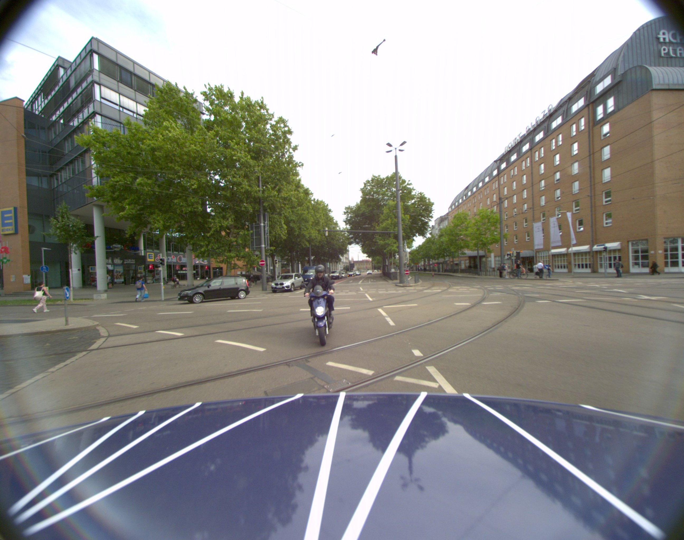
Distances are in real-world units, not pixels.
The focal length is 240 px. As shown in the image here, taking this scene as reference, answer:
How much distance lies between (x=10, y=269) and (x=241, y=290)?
115ft

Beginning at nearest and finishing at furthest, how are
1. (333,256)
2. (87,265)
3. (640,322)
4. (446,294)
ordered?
(640,322)
(446,294)
(87,265)
(333,256)

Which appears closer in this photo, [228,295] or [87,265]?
[228,295]

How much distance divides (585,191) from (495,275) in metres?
16.8

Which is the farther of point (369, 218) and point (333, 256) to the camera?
point (333, 256)

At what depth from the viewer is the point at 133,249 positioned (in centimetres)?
3803

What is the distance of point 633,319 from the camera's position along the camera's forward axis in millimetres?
6927

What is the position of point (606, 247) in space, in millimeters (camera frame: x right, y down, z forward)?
(28340, -2697, 25902)

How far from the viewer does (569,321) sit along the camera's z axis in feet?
22.7

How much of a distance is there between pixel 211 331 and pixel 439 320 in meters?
7.06

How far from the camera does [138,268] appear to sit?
3791 cm

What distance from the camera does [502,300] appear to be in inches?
454

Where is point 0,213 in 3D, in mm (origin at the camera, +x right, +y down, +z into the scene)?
(-41851, -7172, 29310)

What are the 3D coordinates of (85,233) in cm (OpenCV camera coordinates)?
(-2014, -307, 1877)

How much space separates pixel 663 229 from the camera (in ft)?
82.2

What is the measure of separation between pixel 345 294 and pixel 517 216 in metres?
49.1

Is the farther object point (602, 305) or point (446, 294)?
point (446, 294)

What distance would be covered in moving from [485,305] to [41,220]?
168 feet

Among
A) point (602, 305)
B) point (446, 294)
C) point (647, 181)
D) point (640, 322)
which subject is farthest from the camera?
point (647, 181)

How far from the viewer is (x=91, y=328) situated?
25.7ft

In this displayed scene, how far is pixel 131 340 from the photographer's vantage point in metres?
6.55

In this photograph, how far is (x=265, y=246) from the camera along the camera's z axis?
2353 centimetres

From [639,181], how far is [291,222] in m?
39.8
